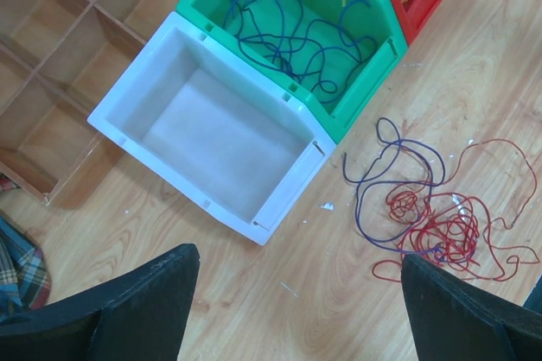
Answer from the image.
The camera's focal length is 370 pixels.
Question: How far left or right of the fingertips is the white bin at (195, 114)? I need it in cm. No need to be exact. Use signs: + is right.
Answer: -11

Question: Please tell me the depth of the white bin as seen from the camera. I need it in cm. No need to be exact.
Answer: 39

